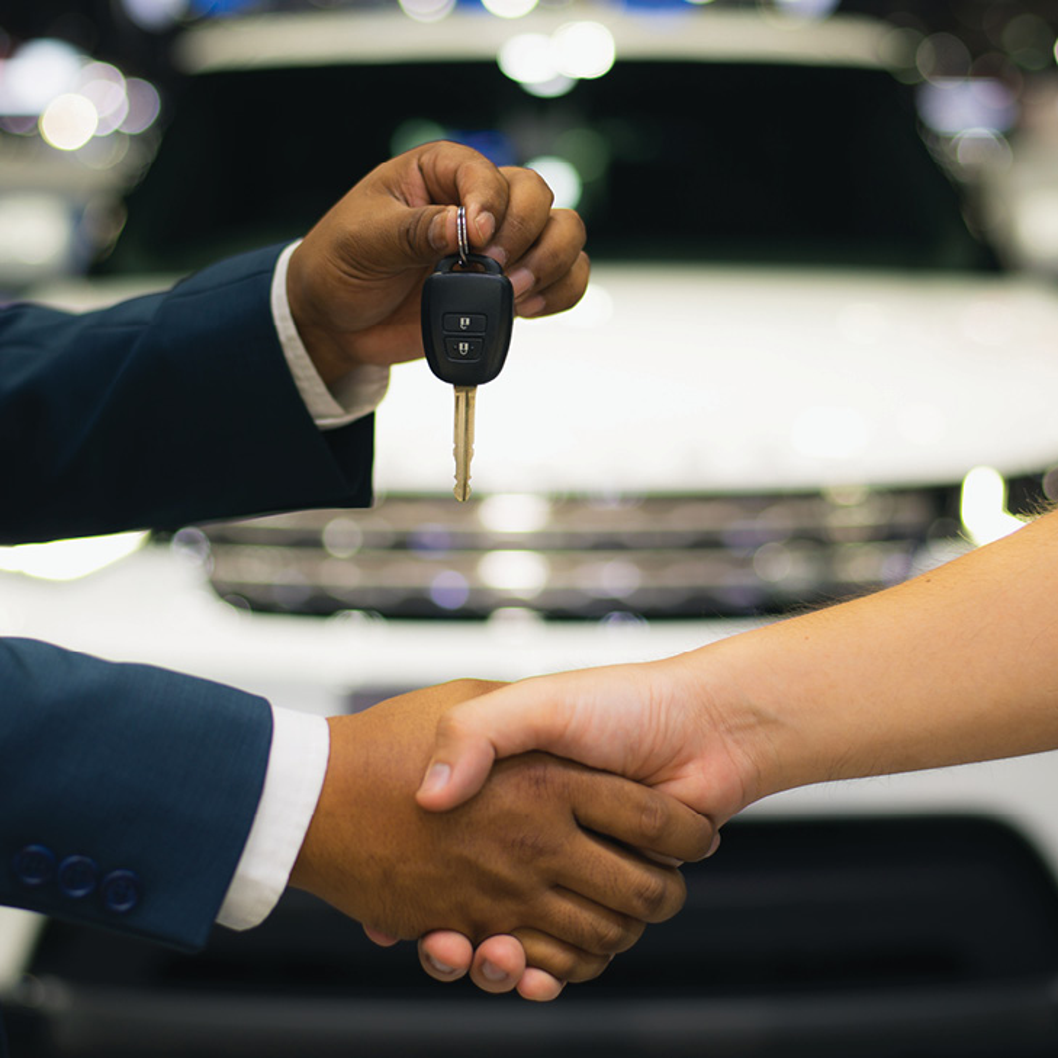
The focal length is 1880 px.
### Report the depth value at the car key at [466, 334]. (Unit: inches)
27 in

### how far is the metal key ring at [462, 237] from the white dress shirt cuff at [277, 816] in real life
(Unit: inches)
9 in

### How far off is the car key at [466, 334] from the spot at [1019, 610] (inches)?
9 in

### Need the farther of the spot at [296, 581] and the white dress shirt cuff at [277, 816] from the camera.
the spot at [296, 581]

